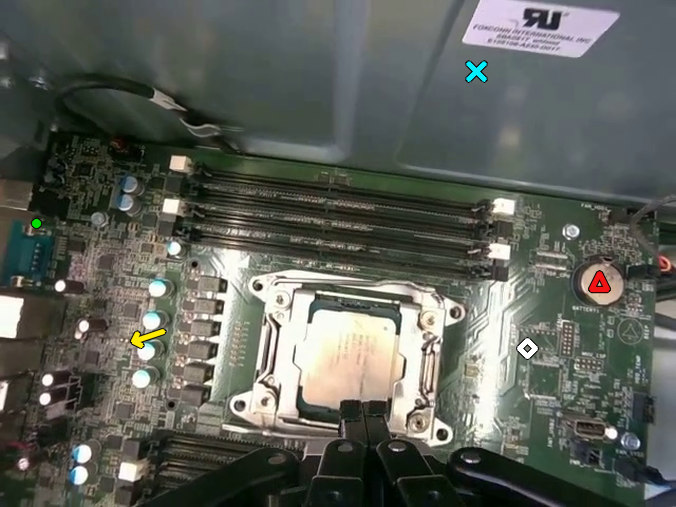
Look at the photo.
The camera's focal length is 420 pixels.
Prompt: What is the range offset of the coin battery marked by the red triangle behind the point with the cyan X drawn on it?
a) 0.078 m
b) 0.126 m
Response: a) 0.078 m

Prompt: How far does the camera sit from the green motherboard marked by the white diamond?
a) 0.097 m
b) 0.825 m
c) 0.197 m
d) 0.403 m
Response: c) 0.197 m

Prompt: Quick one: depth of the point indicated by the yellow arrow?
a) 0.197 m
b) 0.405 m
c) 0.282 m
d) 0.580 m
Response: a) 0.197 m

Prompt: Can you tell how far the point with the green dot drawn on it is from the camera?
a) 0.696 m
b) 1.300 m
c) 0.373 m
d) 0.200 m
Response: d) 0.200 m

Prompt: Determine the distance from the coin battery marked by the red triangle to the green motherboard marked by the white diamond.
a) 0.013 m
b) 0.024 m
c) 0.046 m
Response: c) 0.046 m

